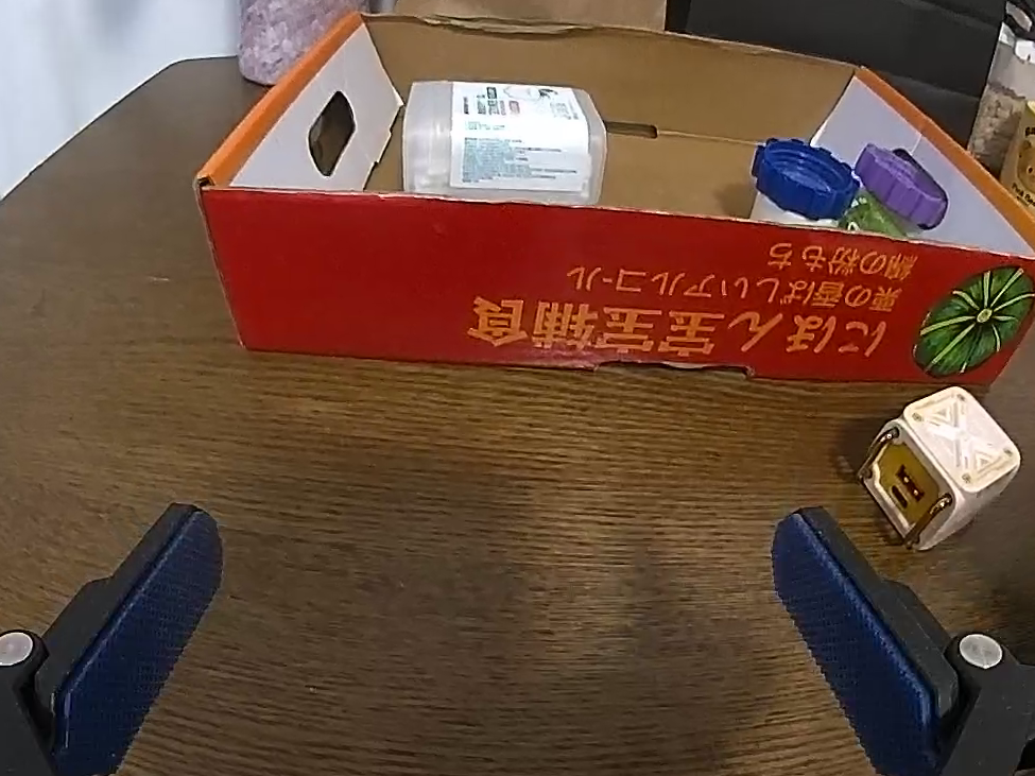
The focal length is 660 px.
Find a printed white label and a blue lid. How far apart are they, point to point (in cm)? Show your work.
Printed white label: pixel (513, 135), depth ~ 25.2 cm
Blue lid: pixel (803, 178), depth ~ 27.5 cm
Difference across the image ~ 13.5 cm
Depth difference = 27.5 - 25.2 = 2.3 cm
Distance = sqrt(difference across the image**2 + depth difference**2) = sqrt(13.5**2 + 2.3**2) = 13.7 cm
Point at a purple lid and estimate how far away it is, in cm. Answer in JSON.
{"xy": [891, 178], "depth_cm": 27.0}
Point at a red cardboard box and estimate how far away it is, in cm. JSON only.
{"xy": [330, 260], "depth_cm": 20.2}
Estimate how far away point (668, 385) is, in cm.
22.9
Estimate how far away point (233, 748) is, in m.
0.12
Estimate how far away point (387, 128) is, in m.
0.37
